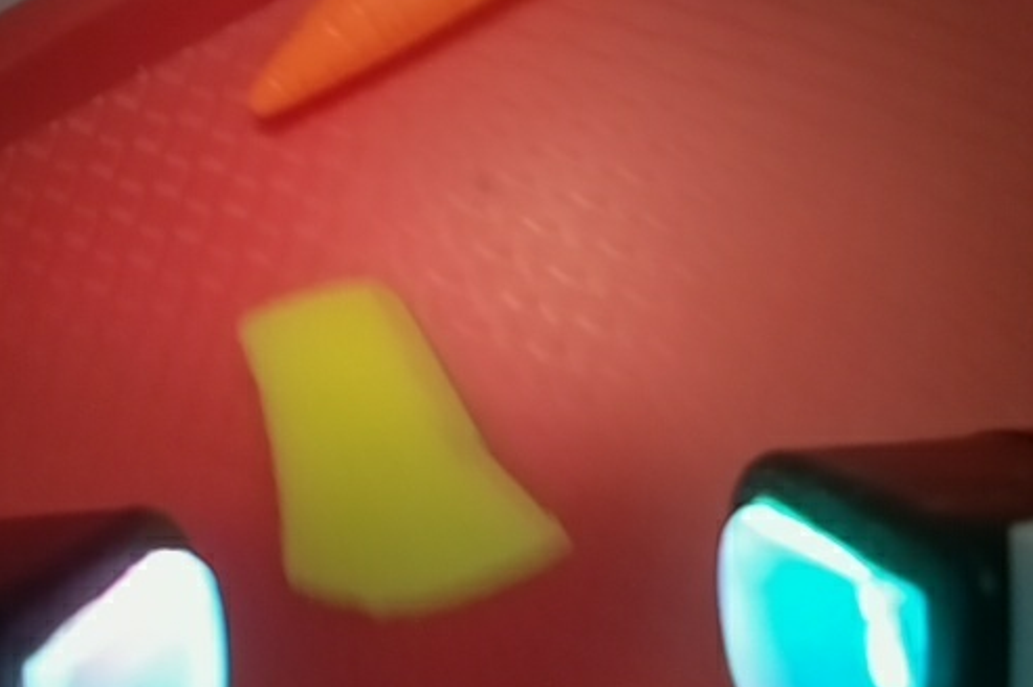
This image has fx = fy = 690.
Report the longest visible dimension of the sponge at (405, 522).
Answer:
5.8cm.
How much distance separates the camera from the sponge at (405, 522)?
Answer:
11.1cm.
How wide must the gripper open to fit around the sponge at (405, 522)?
Answer:
3.6cm.
